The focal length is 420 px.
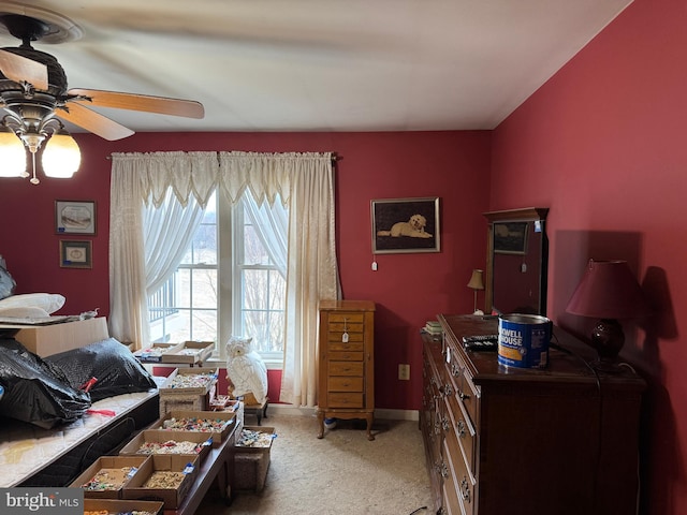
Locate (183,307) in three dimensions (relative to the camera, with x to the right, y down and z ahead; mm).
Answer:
(-1498, 466, 3928)

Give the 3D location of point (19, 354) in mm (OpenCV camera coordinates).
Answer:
(-1919, 576, 2494)

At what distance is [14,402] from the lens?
86.5 inches

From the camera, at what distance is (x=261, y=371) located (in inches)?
139

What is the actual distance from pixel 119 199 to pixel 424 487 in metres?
3.35

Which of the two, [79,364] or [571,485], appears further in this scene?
[79,364]

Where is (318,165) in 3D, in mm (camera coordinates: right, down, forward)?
(-216, -786, 3602)

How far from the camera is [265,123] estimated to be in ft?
11.1

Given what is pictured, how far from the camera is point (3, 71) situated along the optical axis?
1338 millimetres

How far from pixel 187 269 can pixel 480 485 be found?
3234 mm

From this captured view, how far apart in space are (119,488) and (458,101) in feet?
9.27

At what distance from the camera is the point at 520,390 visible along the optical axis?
1.33 meters

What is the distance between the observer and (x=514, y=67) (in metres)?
2.14

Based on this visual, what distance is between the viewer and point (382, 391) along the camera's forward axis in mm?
3699

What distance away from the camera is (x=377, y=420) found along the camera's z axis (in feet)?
12.0

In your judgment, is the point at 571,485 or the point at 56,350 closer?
the point at 571,485

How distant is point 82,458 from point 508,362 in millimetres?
2225

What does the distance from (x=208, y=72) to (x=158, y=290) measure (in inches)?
90.3

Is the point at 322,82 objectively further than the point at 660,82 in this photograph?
Yes

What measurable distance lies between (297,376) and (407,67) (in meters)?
2.62

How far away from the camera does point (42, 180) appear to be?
12.6ft

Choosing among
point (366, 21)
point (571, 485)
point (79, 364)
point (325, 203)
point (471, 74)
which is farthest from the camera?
point (325, 203)

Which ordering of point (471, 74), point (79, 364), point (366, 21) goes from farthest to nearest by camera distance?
point (79, 364), point (471, 74), point (366, 21)
